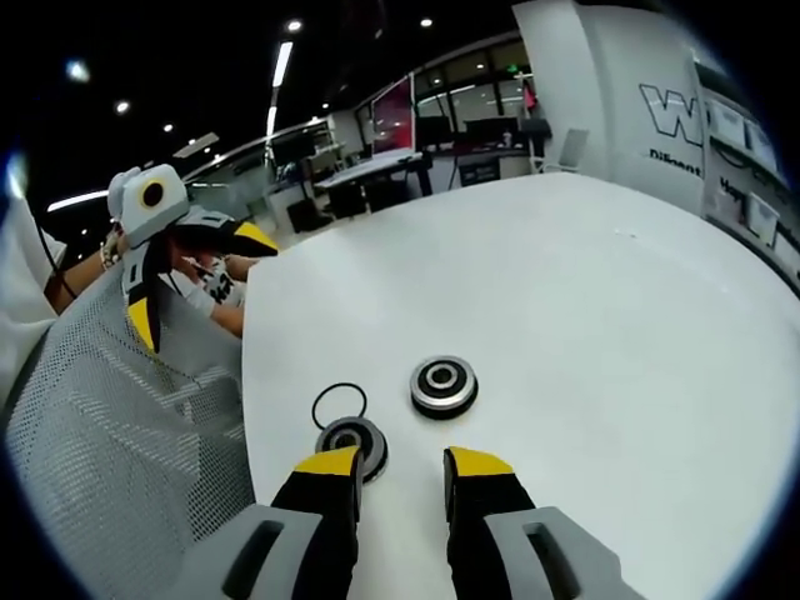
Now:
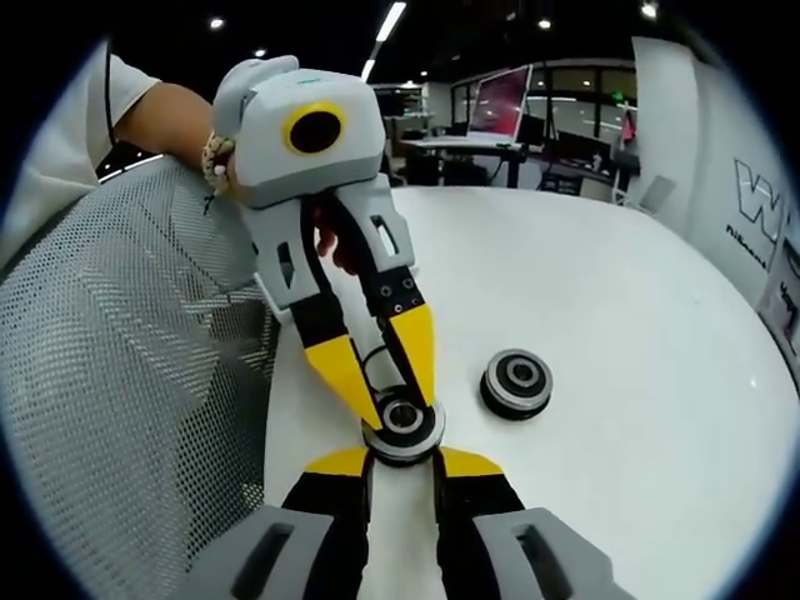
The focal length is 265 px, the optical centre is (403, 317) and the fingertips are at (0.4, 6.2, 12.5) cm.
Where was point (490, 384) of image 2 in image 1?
[415, 395]
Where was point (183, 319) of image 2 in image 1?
[163, 414]
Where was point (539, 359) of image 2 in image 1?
[456, 358]
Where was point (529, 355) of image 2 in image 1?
[446, 358]
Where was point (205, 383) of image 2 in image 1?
[195, 462]
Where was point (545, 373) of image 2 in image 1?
[465, 368]
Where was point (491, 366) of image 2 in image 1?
[413, 380]
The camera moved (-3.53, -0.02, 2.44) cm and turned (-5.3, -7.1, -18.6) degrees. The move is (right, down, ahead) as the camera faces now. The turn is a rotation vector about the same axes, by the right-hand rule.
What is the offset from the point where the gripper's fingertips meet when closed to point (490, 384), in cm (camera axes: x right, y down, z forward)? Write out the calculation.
Same point in image 1: (415, 395)
Lens distortion: too large to triangulate
Depth by eye ~ 13.9 cm
Right of the camera ~ 4.9 cm
Down from the camera ~ 3.8 cm
Offset = (right, down, depth) - fingertips = (4.9, 3.8, 13.9) - (0.4, 6.2, 12.5) = (4.5, -2.4, 1.4) cm
If I closed now, would that point be between the fingertips? no
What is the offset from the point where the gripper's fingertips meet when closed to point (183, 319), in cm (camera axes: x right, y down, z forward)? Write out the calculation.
Same point in image 1: (163, 414)
Lens distortion: too large to triangulate
Depth by eye ~ 13.6 cm
Right of the camera ~ -15.2 cm
Down from the camera ~ 0.1 cm
Offset = (right, down, depth) - fingertips = (-15.2, 0.1, 13.6) - (0.4, 6.2, 12.5) = (-15.6, -6.1, 1.1) cm
If I closed now, would that point be between the fingertips? no
